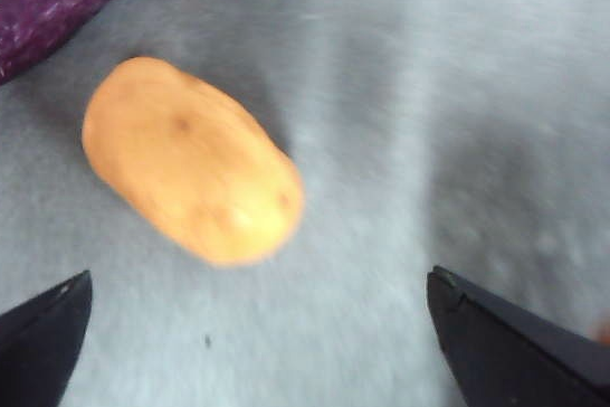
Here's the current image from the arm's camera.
how much further does the gripper need to advance to be level with the potato
A rough figure will do. Answer: 6 cm
Need the left-right offset of the eggplant wrt the fingertips. A rough figure will do. Answer: 9 cm left
In the camera's picture, would you move the gripper up or down to point at the potato? Answer: Up
